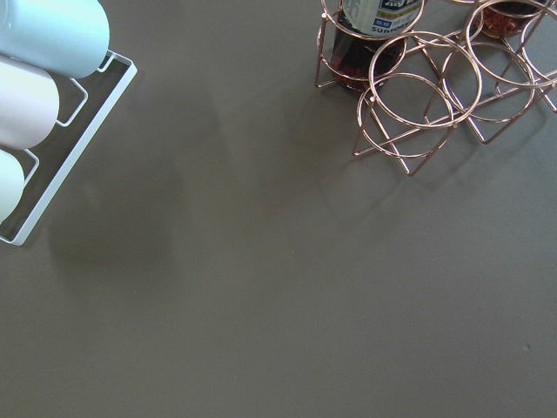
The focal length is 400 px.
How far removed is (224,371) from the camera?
1.202 ft

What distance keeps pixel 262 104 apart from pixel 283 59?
61 mm

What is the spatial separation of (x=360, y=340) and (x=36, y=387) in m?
0.298

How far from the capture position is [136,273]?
1.286 feet

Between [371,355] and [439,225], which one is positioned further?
[439,225]

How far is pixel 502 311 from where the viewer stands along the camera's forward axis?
376mm

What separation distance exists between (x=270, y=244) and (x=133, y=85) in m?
0.235

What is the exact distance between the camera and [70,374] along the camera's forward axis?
36.8cm

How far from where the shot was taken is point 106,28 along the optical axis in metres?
0.358

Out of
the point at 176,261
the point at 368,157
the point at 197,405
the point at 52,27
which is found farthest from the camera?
the point at 368,157

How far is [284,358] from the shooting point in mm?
368

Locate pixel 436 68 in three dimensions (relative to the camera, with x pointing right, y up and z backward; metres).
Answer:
(0.172, 0.156, -0.443)

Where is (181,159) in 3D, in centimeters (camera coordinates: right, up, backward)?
(-10.2, 5.4, -42.3)

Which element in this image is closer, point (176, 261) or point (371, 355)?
point (371, 355)

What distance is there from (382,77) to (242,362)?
299 millimetres

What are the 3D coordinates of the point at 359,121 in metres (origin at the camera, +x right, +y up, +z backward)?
(0.084, 0.095, -0.426)

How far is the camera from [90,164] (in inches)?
16.70

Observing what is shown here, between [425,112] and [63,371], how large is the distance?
1.429ft

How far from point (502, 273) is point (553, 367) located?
91mm

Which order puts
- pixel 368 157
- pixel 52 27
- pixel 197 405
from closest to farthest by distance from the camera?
pixel 52 27
pixel 197 405
pixel 368 157

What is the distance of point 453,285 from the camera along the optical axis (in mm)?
383

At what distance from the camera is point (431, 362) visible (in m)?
0.365

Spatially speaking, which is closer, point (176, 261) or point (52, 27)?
point (52, 27)
